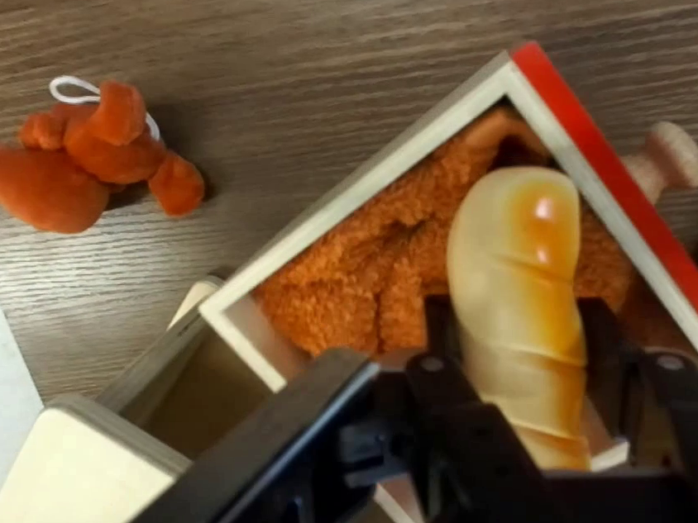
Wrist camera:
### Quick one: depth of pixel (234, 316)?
21.8 centimetres

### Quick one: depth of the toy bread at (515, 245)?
13.9 centimetres

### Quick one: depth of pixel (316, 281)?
21.2 centimetres

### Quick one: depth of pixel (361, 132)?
24.7 centimetres

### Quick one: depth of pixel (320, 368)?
12.5 centimetres

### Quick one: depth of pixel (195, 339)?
25.3 centimetres

